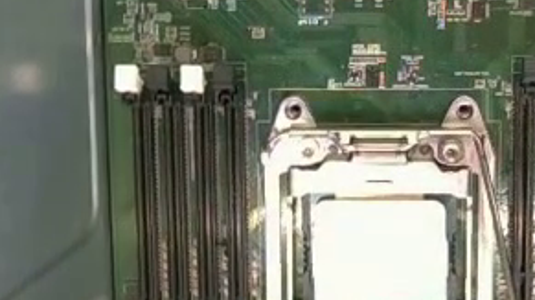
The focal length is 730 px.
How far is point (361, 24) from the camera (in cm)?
23.8
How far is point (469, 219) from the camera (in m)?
0.237
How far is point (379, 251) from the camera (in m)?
0.236
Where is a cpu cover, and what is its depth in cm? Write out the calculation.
Position in the image: (374, 164)
Opposite edges: (264, 247), (505, 242)
Span in the image = √((505 - 264)² + (247 - 242)²) = 241 px
Actual span ≈ 8.0 cm
Depth = focal length · actual span / span in the image = 730 · 8.0 / 241 = 24.2 cm
